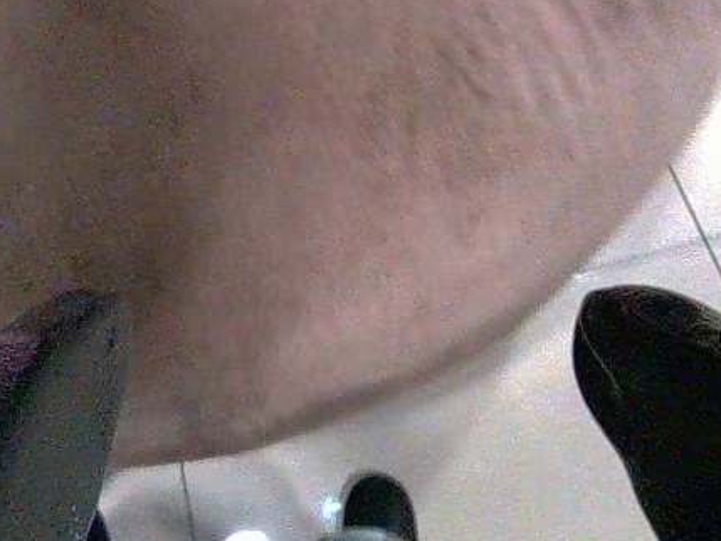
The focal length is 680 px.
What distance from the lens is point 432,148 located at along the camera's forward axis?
32.0cm

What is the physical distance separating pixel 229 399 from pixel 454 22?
212mm

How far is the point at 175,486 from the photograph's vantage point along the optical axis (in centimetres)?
65.6

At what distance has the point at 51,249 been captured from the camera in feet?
0.994

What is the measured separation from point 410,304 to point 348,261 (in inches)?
1.39

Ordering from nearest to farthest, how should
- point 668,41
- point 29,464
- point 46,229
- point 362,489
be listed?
point 29,464, point 46,229, point 668,41, point 362,489

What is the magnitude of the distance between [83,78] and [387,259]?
17.4cm

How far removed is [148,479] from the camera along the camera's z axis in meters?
0.661

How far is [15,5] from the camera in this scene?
0.341 metres

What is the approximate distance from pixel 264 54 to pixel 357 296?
12.7cm

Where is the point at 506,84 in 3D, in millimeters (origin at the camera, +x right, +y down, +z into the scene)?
(70, -90, 333)

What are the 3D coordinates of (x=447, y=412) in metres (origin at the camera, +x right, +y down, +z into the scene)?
(0.083, 0.137, 0.667)

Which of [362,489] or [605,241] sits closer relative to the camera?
[605,241]

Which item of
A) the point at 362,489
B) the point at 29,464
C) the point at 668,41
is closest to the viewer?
the point at 29,464

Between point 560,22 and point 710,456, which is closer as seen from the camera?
point 710,456

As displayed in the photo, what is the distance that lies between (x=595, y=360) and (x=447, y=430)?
0.580 meters

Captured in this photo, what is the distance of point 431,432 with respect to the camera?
2.169ft

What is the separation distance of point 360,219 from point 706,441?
0.793ft

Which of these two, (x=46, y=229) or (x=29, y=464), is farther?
(x=46, y=229)

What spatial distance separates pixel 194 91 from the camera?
0.321 meters

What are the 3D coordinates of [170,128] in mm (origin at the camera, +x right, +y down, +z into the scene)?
(-90, -67, 315)

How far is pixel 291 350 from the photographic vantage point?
0.309 meters

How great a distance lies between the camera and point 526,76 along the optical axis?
0.336m
